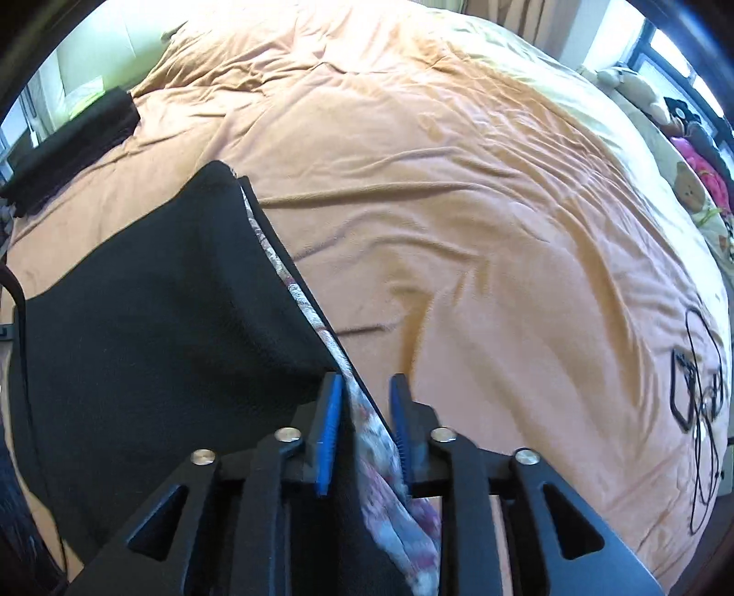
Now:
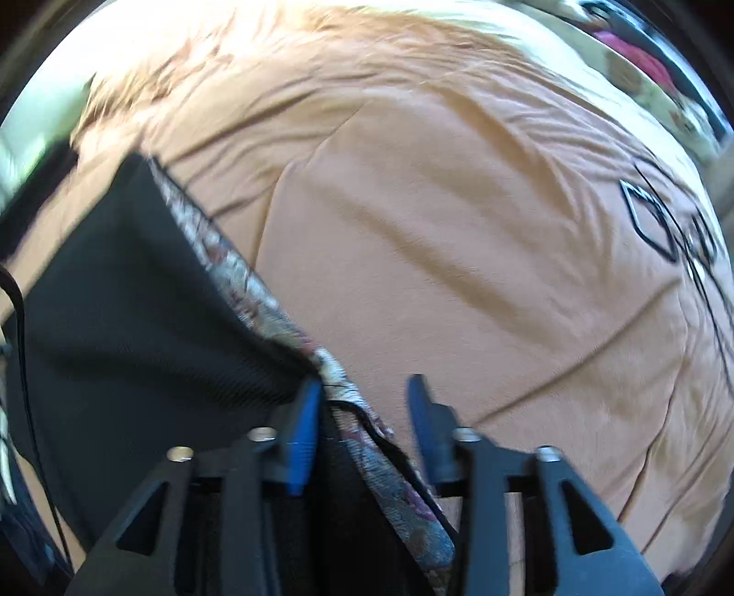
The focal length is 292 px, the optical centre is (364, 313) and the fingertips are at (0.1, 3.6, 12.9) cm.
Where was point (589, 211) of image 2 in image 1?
[649, 398]
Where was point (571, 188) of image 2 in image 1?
[644, 375]
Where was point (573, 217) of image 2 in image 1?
[637, 406]
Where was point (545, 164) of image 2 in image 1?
[636, 346]
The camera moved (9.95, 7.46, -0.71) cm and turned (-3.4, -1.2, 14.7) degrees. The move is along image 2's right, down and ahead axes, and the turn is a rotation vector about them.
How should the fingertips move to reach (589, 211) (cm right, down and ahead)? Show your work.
Same point in image 1: (649, 398)
Lens distortion: too large to triangulate
Depth by eye ≈ 15.4 cm
Right of the camera ≈ 16.3 cm
Down from the camera ≈ -7.4 cm
Offset = (right, down, depth) - fingertips = (16.3, -7.4, 15.4) - (0.1, 3.6, 12.9) = (16.2, -11.0, 2.5) cm
Would the fingertips close on that exact spot? no
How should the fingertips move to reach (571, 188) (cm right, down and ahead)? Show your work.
Same point in image 1: (644, 375)
Lens distortion: too large to triangulate
Depth by eye ≈ 16.2 cm
Right of the camera ≈ 15.5 cm
Down from the camera ≈ -9.4 cm
Offset = (right, down, depth) - fingertips = (15.5, -9.4, 16.2) - (0.1, 3.6, 12.9) = (15.4, -13.0, 3.3) cm
Would the fingertips close on that exact spot? no
